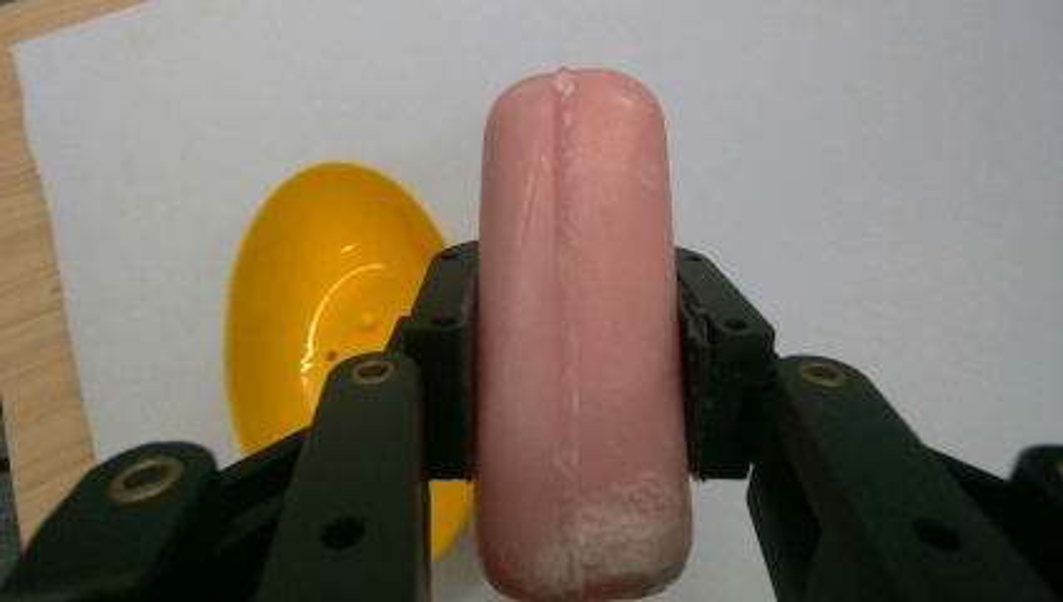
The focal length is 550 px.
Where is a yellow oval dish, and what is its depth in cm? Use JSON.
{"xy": [324, 312], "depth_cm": 18.9}
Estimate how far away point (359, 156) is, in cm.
24.7
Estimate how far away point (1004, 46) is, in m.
0.273
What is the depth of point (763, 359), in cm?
7.7
